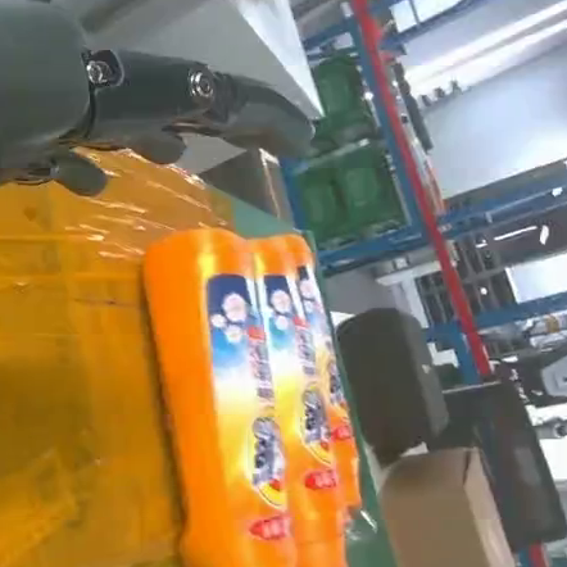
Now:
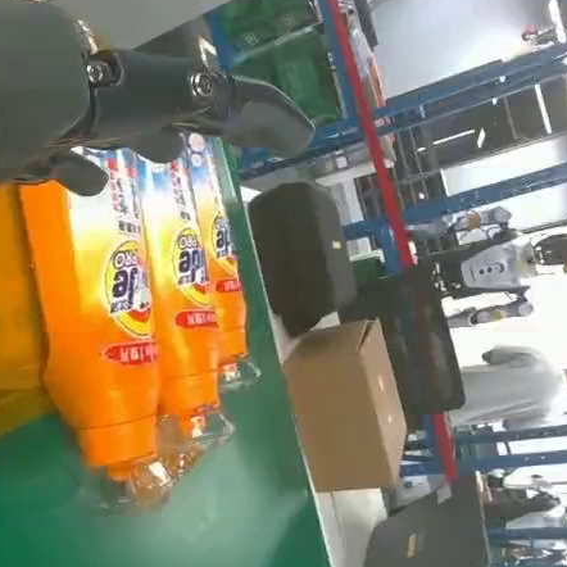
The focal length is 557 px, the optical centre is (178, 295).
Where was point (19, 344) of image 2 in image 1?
[157, 510]
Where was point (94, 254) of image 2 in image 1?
[237, 424]
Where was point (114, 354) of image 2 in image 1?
[258, 530]
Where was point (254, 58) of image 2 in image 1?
[315, 169]
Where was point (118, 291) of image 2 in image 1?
[260, 462]
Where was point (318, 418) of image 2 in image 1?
[421, 561]
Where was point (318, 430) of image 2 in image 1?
out of view
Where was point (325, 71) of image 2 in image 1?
[386, 178]
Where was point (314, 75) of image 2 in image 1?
[376, 184]
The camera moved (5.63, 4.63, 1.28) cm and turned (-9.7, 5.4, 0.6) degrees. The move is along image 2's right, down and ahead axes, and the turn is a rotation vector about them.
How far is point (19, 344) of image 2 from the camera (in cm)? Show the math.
Match in image 1: (157, 510)
Lens distortion: small
Corrected for the turn = (157, 510) rotated by (9.7, -5.4, -0.6) degrees = (108, 409)
Parallax in x = 108 - 19 = 89 px
Pixels from centre = 108 - 178 = -70 px
Depth = (focal length * move right - pixels from centre * move ahead) / parallax = (557 * 5.63 - (-70) * 1.28) / 89 = (3135.91 - (-89.6)) / 89 = 3225.51 / 89 = 36.2 cm
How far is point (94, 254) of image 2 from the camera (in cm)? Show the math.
Match in image 1: (237, 424)
Lens distortion: small
Corrected for the turn = (237, 424) rotated by (9.7, -5.4, -0.6) degrees = (184, 327)
Parallax in x = 184 - 94 = 90 px
Pixels from centre = 184 - 178 = 6 px
Depth = (focal length * move right - pixels from centre * move ahead) / parallax = (557 * 5.63 - 6 * 1.28) / 90 = (3135.91 - 7.68) / 90 = 3128.23 / 90 = 34.8 cm
